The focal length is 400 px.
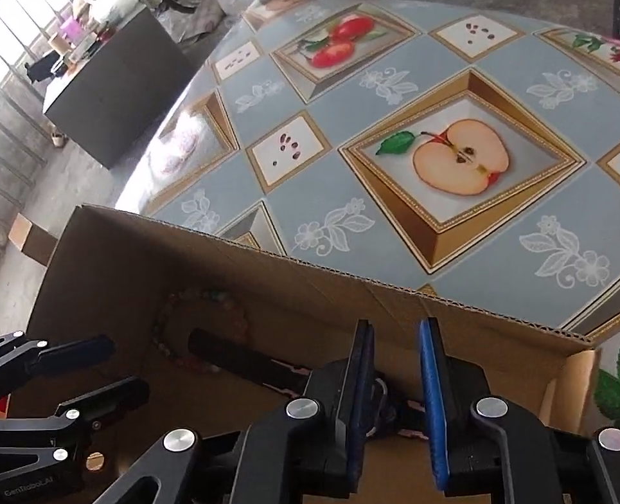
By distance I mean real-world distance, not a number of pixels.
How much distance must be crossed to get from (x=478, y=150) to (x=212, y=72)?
333 mm

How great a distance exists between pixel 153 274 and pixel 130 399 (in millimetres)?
97

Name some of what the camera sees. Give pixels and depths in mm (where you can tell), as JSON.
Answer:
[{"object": "fruit-patterned cloth", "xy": [464, 161], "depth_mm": 231}, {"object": "watch strap", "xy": [245, 360], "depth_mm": 230}, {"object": "box", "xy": [322, 264]}]

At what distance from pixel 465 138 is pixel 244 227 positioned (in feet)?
0.55

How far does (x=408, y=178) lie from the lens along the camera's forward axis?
0.802 ft

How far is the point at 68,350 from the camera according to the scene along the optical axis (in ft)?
0.67

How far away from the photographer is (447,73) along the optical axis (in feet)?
0.88

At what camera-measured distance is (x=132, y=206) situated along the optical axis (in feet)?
1.21

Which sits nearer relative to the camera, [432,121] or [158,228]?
[158,228]

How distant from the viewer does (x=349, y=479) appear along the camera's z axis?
0.07 metres

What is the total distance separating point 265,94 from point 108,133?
1.26m

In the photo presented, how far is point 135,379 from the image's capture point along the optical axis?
216 millimetres

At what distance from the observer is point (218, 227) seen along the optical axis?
300 mm

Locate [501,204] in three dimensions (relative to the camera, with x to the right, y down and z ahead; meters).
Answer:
(0.110, -0.028, 0.209)

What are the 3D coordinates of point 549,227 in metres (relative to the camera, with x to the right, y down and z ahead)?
(0.131, -0.013, 0.190)

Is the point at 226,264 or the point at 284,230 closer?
the point at 226,264

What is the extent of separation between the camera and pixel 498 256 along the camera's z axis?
198mm

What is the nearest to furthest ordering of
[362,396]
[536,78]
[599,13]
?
[362,396] < [536,78] < [599,13]
